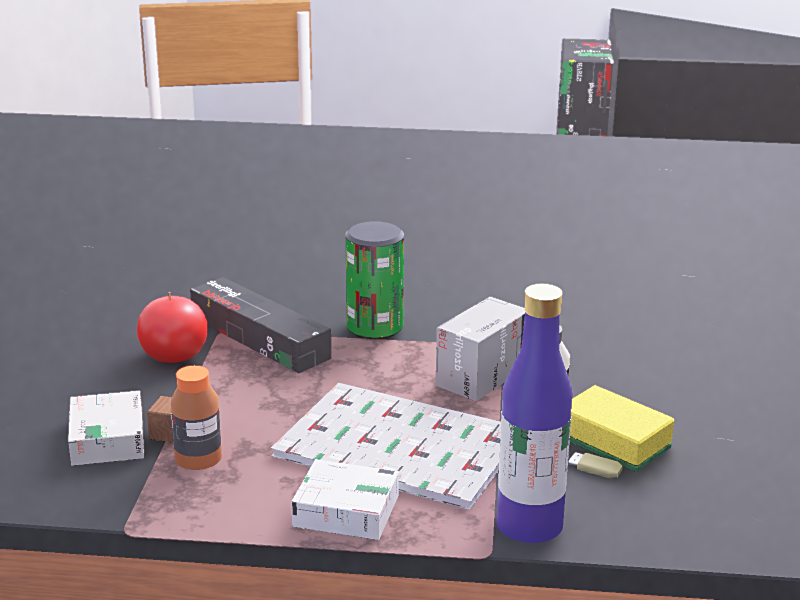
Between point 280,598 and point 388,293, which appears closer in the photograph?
point 388,293

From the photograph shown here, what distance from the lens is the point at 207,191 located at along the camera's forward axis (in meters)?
1.93

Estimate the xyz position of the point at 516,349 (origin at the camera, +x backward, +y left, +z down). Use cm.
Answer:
(-141.8, -12.5, 5.3)

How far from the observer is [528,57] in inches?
159.27

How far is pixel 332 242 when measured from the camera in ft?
5.78

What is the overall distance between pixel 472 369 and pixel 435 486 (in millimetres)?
183

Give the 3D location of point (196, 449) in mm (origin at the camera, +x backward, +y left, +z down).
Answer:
(-1252, 193, 142)

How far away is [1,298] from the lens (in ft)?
5.25

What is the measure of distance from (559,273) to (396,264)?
0.949 feet

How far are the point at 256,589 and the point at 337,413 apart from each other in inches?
50.77

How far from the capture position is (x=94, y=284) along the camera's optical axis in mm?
1638

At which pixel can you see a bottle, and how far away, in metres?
(535, 426), 1.111 metres

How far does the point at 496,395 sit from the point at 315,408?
19.4cm

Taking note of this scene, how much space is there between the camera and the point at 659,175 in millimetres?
2000

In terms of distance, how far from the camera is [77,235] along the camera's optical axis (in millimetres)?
1777

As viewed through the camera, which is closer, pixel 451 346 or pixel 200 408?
pixel 200 408

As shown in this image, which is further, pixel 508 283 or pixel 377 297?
pixel 508 283

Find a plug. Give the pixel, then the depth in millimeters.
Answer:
[596, 465], 1261 millimeters

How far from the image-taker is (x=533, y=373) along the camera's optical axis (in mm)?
1101
